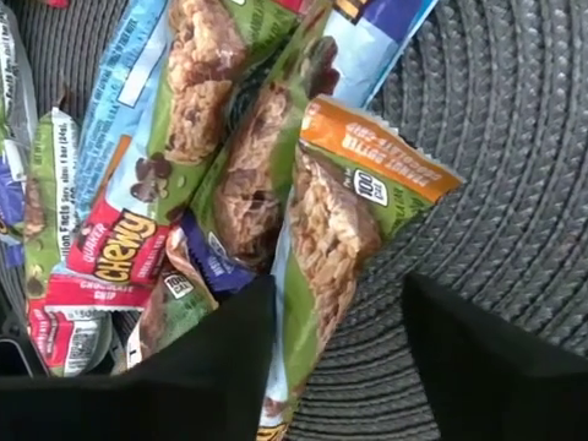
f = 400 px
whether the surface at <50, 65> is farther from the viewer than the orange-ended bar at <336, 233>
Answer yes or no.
Yes
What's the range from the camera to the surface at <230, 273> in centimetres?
11.1 cm
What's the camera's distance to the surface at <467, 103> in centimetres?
9.7 cm
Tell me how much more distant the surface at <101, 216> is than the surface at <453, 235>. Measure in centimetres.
3.0 cm
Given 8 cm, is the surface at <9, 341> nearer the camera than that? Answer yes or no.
No
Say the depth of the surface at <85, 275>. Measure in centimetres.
14.3 cm
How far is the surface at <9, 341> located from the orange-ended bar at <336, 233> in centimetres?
20.7 cm
